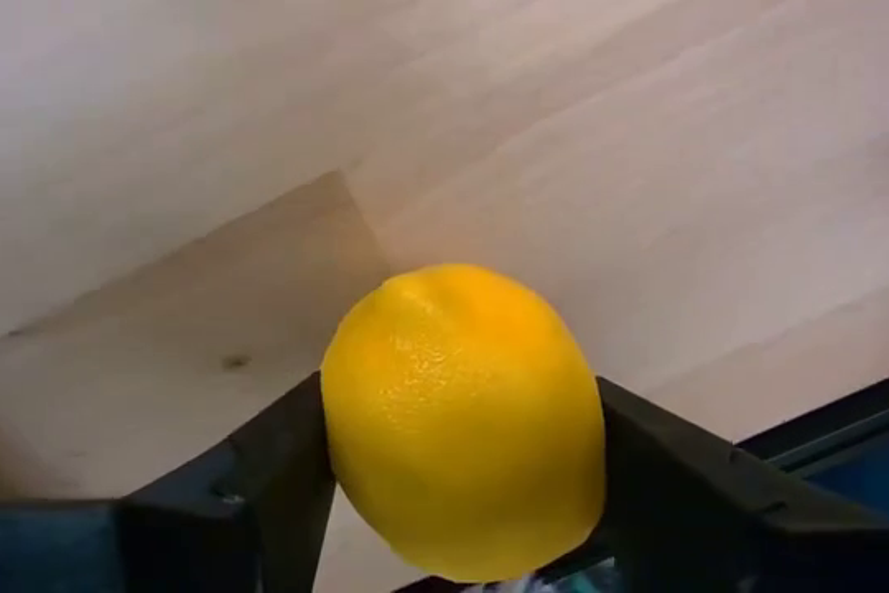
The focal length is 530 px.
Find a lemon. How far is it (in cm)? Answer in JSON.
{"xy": [461, 392], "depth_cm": 7.7}
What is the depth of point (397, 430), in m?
0.08
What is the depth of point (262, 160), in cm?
9.4
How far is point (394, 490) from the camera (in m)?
0.08
